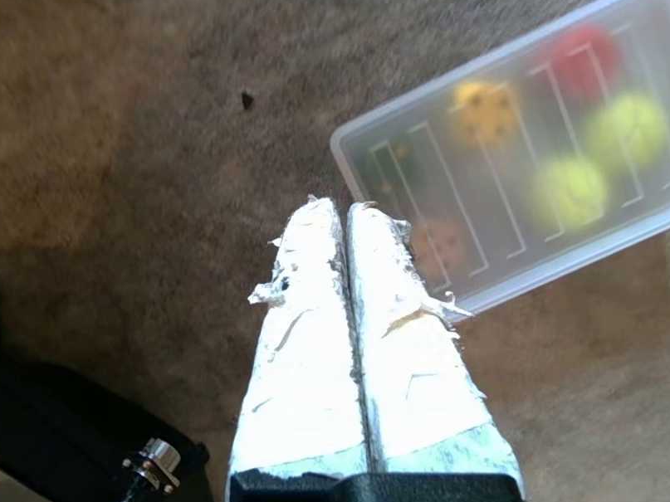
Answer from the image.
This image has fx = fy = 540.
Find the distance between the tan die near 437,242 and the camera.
45.0cm.
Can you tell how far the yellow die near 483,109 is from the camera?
42.9cm.
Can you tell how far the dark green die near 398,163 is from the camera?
42.8cm.
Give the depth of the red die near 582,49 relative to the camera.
41.9cm.
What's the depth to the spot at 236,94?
47.0cm.
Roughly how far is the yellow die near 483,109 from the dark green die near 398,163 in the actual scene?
7.8cm.
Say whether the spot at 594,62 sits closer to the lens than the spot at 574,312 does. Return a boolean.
True
